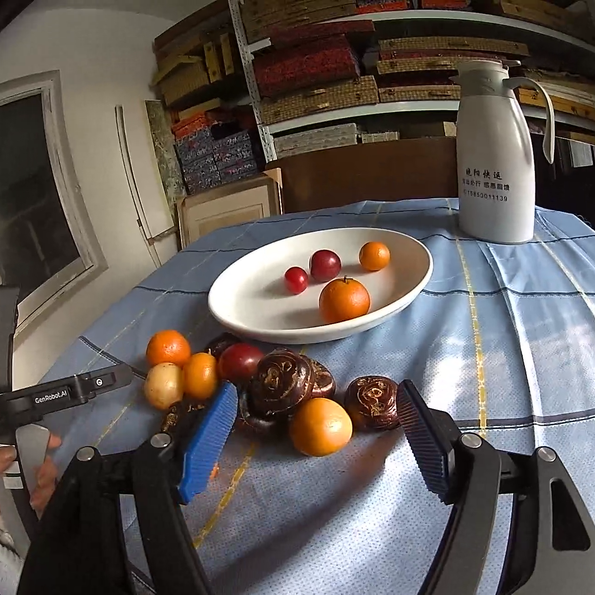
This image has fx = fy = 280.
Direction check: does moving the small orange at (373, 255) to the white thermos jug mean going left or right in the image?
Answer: right
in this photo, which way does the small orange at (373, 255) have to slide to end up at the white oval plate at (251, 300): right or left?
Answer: left
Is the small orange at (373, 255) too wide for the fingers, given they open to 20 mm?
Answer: yes
